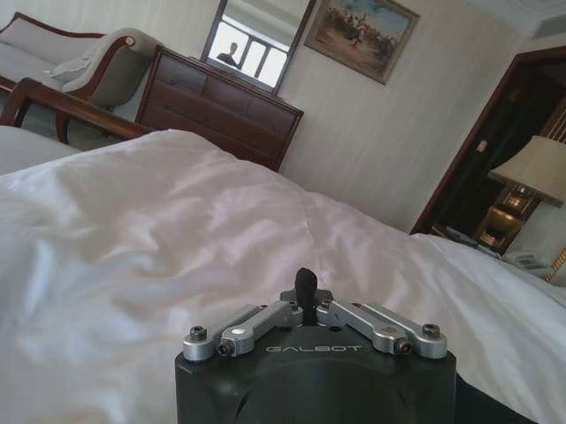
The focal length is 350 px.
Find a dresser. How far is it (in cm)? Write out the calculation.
Pixel: (189, 96)
Edges: (147, 83), (292, 137)
Apparent size = √((292 − 147)² + (137 − 83)²) = 155 px
True size ≈ 112.8 cm
Distance from the camera = focal length × true size ÷ apparent size = 350 × 112.8 ÷ 155 = 254.7 cm
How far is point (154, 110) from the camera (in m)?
2.56
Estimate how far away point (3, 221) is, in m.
0.33
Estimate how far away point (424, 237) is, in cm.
147.4
